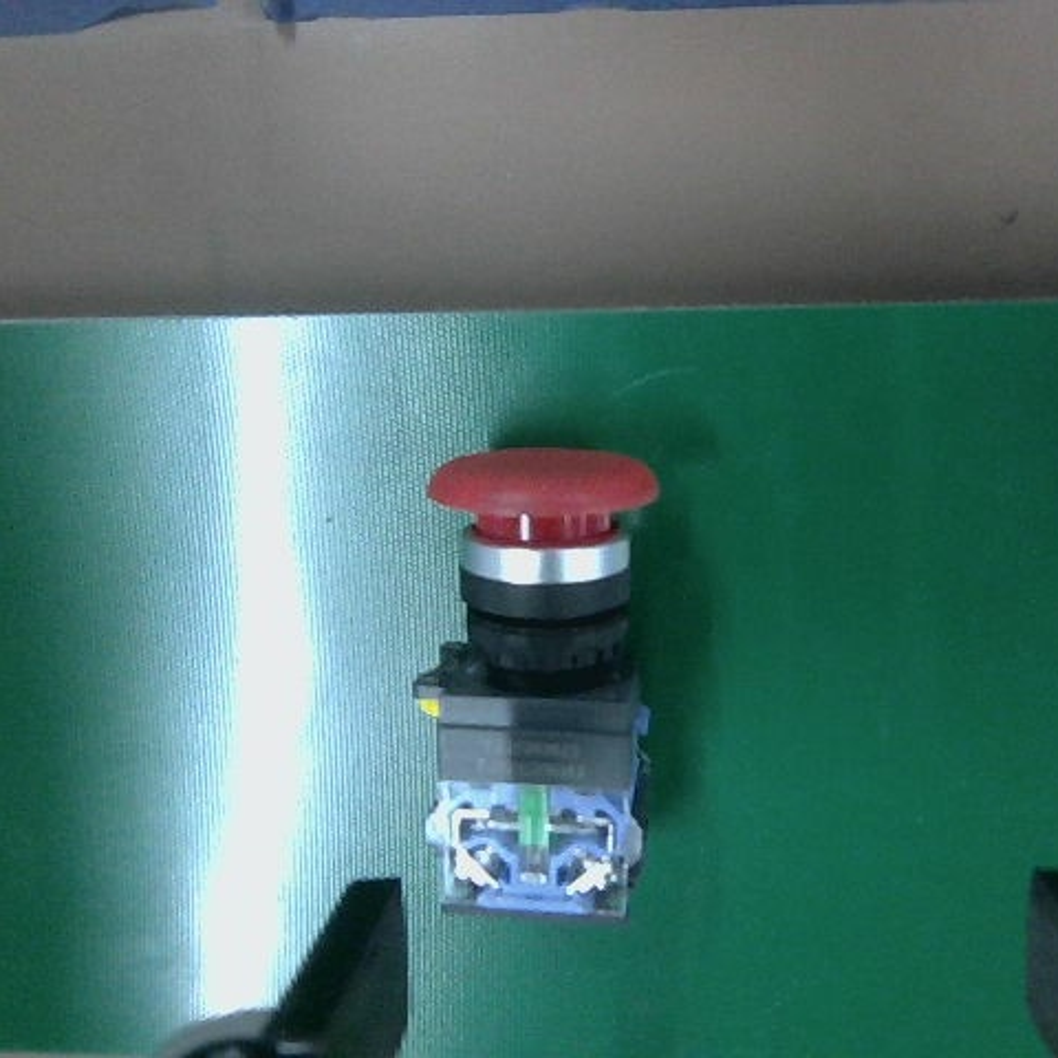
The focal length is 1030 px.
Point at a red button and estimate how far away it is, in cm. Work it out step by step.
Position in the image: (525, 494)
Edge pixels: (430, 497), (655, 497)
Size in pixels = 655 − 430 = 225 px
Real size ≈ 4.0 cm
Distance = focal length × real size ÷ size in pixels = 1030 × 4.0 ÷ 225 = 18.3 cm
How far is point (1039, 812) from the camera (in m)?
0.20
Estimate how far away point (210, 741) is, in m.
0.20
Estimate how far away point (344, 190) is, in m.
0.26
